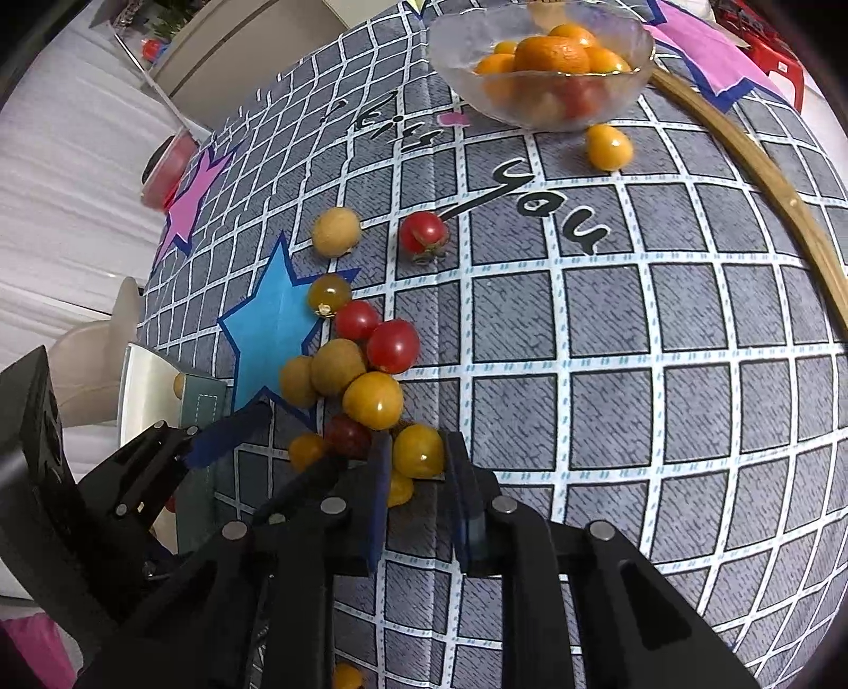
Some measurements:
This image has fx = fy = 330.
What does the red tomato at column 392, row 347 measure across? Around 21mm, I'd say.
Which has the larger depth value, the red tomato at column 392, row 347 or the blue star at column 272, row 326? The blue star is further away.
Where along the depth axis is the cloth at column 634, row 347, counting from the camera? Roughly 105mm.
